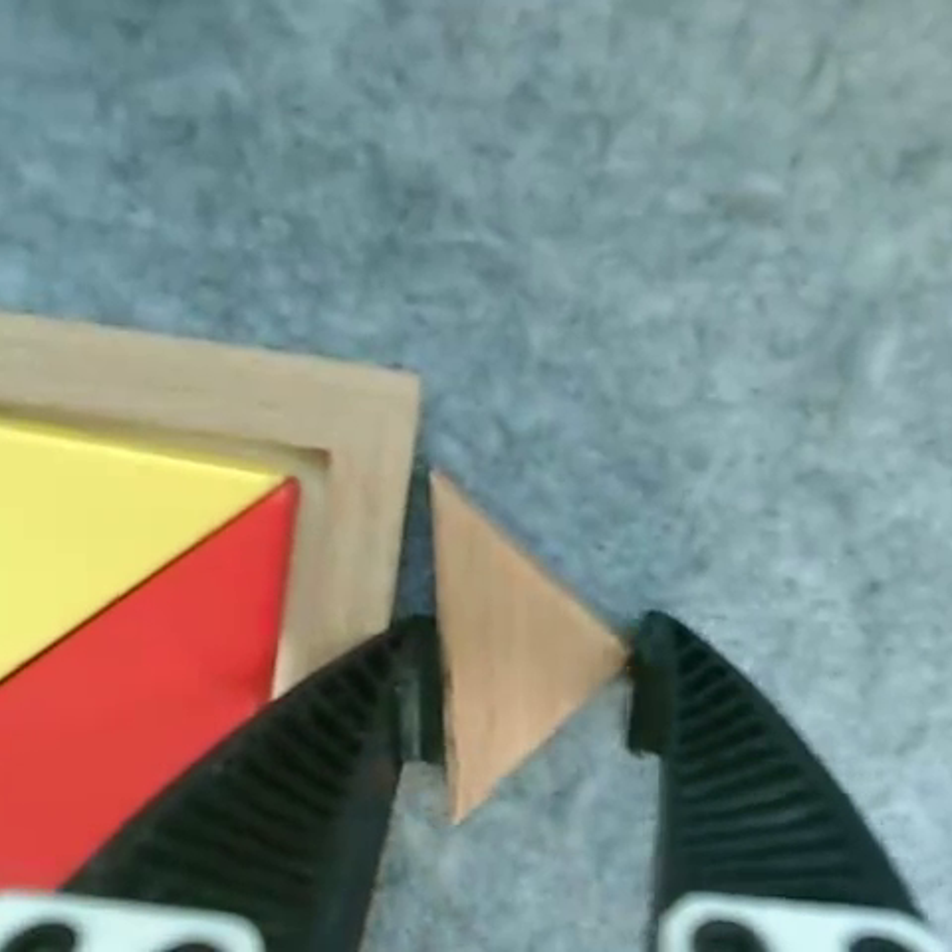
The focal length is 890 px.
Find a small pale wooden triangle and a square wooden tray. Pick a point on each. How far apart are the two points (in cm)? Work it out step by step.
Small pale wooden triangle: pixel (508, 594), depth ~ 11.5 cm
Square wooden tray: pixel (356, 425), depth ~ 10.7 cm
Offset in the image plane ~ 2.8 cm
Depth offset = 11.5 - 10.7 = 0.8 cm
Straight-line distance = sqrt(offset in the image plane**2 + depth offset**2) = sqrt(2.8**2 + 0.8**2) = 2.9 cm
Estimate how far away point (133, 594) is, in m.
0.111
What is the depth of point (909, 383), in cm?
11.4
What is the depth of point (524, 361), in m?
0.114
